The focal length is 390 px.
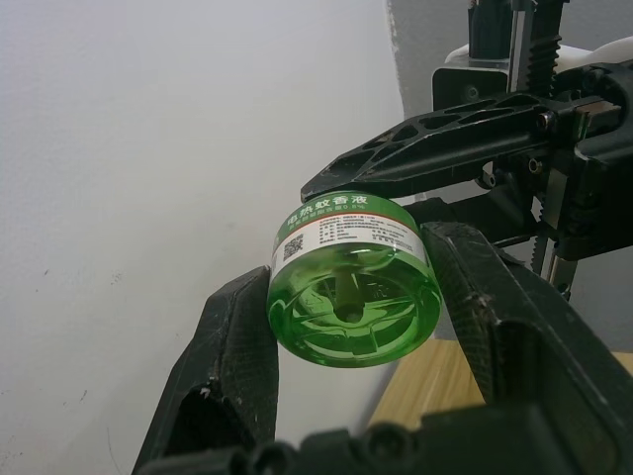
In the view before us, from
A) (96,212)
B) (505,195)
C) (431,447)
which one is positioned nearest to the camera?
(431,447)

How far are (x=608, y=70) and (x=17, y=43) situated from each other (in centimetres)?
21.8

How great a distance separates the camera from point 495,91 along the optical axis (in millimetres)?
146

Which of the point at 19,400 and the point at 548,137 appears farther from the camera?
the point at 19,400

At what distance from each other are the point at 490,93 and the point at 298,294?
0.371 feet

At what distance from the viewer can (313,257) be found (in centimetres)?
8.6

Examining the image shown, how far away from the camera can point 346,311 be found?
0.093 metres

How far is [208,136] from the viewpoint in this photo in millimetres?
264

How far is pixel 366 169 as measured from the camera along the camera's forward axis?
0.353 ft

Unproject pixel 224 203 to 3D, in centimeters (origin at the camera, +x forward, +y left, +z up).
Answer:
(27.8, 6.7, 2.3)

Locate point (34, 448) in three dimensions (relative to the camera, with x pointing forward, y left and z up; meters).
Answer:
(0.170, 0.125, -0.094)

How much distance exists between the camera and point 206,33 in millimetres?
257

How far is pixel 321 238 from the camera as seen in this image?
0.087 metres

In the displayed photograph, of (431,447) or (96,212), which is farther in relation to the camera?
(96,212)

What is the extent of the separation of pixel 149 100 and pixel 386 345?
0.650ft

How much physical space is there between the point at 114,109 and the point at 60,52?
0.108 ft

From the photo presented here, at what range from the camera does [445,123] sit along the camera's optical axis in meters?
0.114

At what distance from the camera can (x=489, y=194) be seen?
0.144 meters

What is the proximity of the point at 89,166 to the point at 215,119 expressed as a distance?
0.101 m

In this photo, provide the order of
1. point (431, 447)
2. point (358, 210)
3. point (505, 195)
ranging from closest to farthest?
point (431, 447) < point (358, 210) < point (505, 195)

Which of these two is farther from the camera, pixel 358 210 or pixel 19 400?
pixel 19 400

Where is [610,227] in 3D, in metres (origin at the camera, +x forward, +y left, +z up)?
(0.108, -0.082, 0.003)

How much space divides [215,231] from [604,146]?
0.224m
